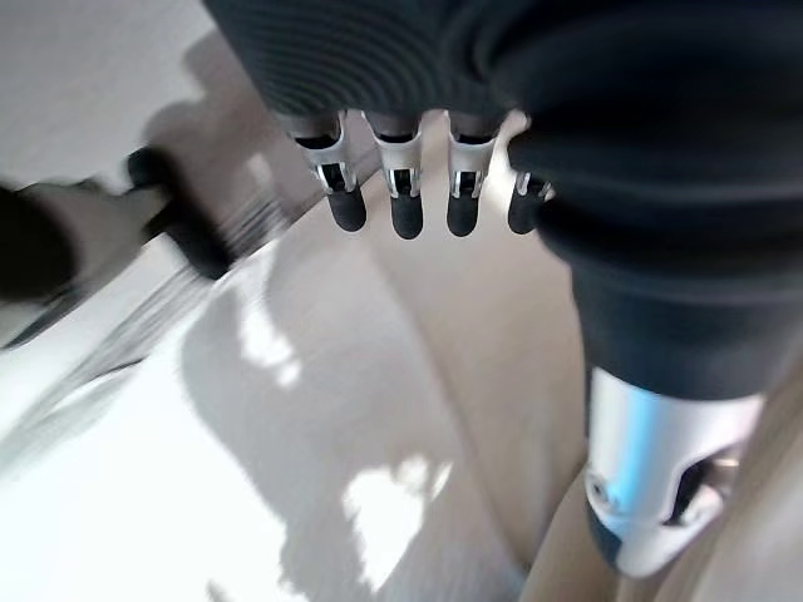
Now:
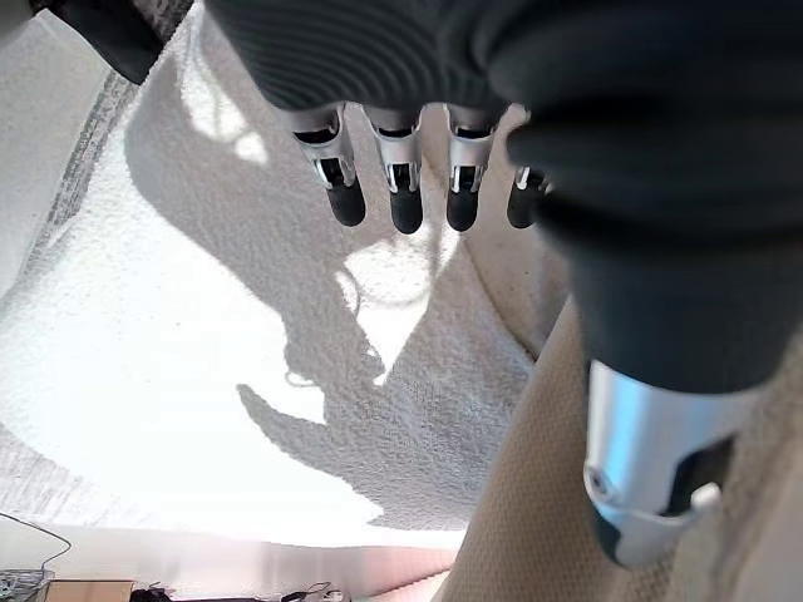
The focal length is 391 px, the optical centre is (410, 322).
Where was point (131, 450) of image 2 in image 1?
out of view
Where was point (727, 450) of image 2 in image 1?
on the gripper
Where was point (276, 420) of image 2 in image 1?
out of view
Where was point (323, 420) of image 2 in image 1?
out of view
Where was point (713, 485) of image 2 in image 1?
on the gripper
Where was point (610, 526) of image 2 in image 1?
on the gripper
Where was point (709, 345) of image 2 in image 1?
on the gripper
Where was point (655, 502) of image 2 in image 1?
on the gripper
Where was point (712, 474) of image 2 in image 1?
on the gripper
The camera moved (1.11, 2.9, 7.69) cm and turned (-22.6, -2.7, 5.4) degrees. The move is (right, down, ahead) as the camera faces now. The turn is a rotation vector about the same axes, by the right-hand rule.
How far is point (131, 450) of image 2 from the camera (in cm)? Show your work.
In image 1: out of view, so can't triangulate
Depth ~ 45.6 cm
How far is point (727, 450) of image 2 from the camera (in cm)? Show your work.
In image 1: it moves with the camera, so can't triangulate
Depth ~ 7.0 cm
